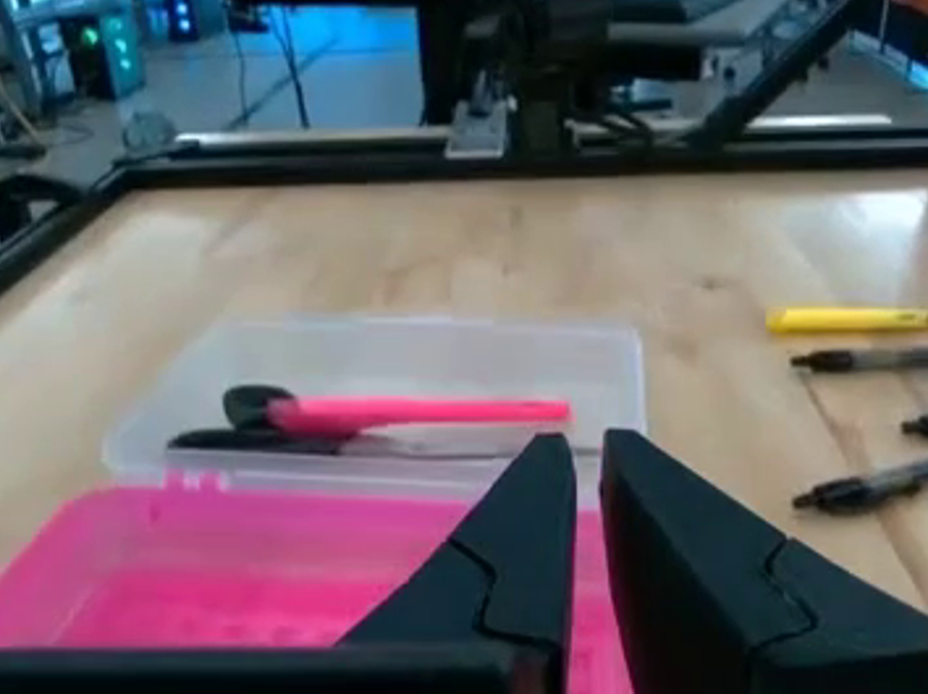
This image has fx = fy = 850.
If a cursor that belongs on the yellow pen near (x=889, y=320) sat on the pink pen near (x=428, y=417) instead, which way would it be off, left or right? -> left
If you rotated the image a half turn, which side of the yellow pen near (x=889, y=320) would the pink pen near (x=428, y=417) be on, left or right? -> right
